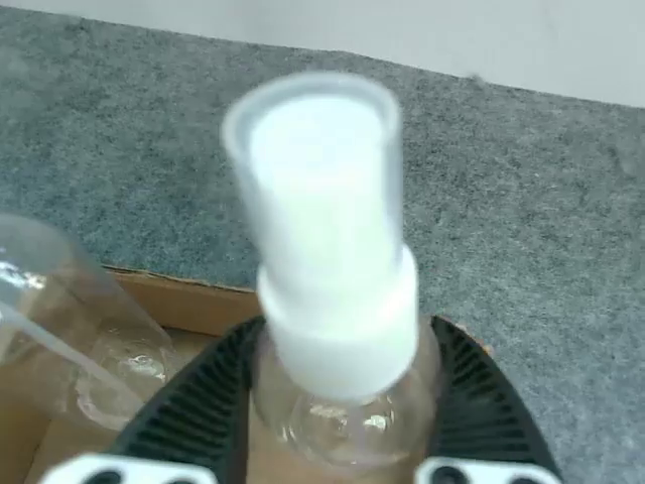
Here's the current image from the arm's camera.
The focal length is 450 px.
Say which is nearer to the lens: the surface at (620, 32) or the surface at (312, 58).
the surface at (620, 32)
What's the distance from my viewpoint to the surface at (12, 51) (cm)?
25.9 cm
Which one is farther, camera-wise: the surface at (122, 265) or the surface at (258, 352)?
the surface at (122, 265)
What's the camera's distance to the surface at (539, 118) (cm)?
23.6 cm
